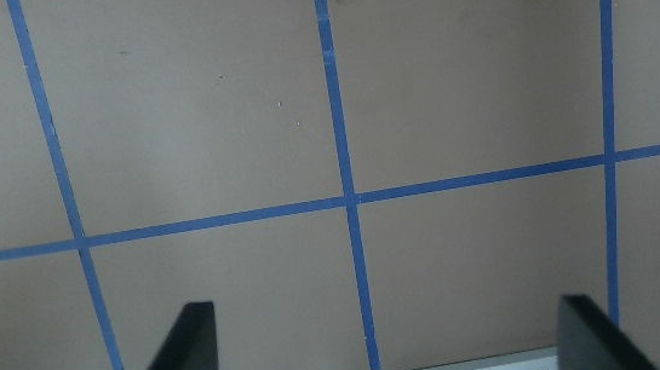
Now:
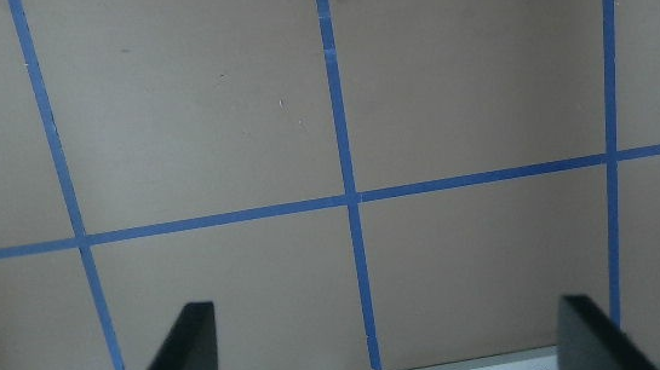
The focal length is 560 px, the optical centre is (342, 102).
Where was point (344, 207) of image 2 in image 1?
[343, 208]
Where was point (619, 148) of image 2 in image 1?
[617, 148]
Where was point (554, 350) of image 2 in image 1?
[553, 350]
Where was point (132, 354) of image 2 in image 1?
[131, 356]
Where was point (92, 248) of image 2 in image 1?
[91, 250]
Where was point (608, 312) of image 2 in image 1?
[607, 312]
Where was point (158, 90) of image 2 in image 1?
[156, 91]
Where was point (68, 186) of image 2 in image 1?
[67, 188]
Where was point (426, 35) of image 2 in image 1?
[425, 37]
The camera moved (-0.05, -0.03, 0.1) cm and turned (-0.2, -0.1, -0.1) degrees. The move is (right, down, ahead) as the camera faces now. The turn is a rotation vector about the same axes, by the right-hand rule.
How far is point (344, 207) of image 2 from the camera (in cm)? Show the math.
Match in image 1: (343, 208)
Lens distortion: small
Corrected for the turn = (343, 208) rotated by (0.2, 0.1, 0.1) degrees = (344, 206)
Parallax in y = 206 − 207 = -1 px, too small to triangulate
Estimated depth ≈ 50.6 cm
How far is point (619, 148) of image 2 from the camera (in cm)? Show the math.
Match in image 1: (617, 148)
Lens distortion: small
Corrected for the turn = (617, 148) rotated by (0.2, 0.1, 0.1) degrees = (618, 147)
Parallax in x = 618 − 619 = -1 px, too small to triangulate
Estimated depth ≈ 50.4 cm
